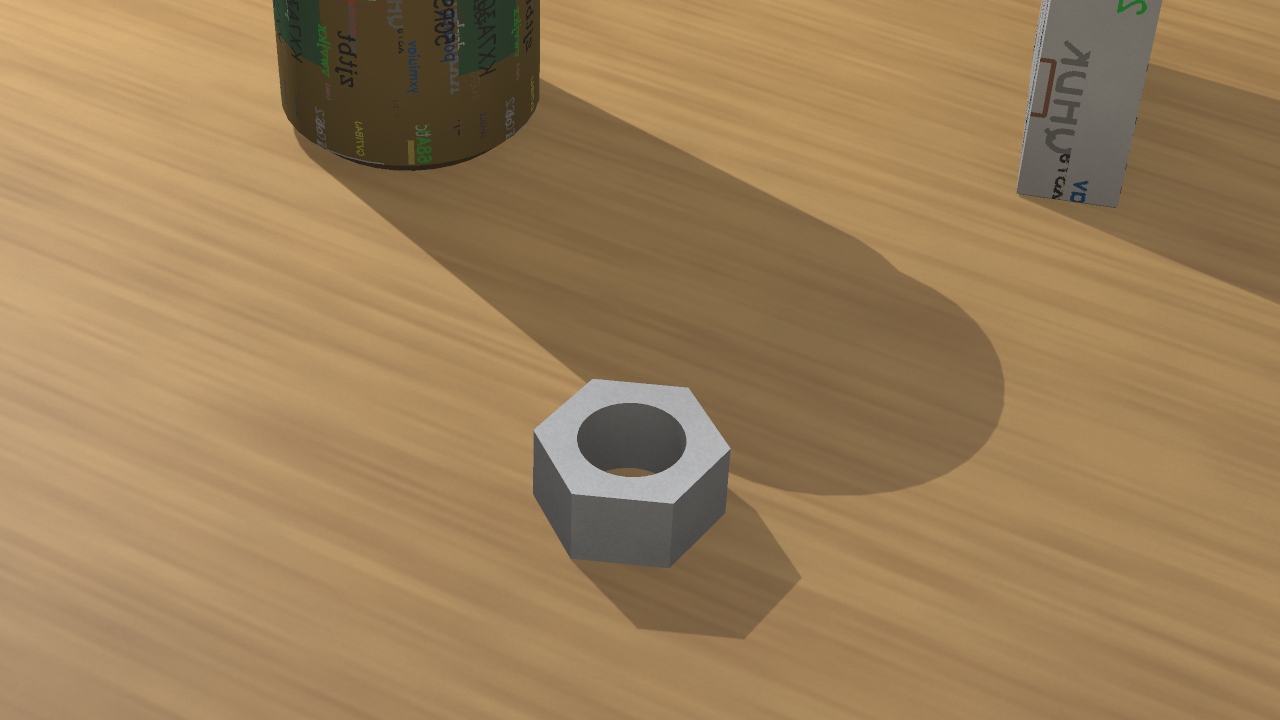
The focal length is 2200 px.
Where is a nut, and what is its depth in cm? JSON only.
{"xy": [637, 441], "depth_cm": 51.0}
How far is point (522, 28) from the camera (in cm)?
58.8
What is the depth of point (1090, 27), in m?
0.565
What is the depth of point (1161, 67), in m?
0.654
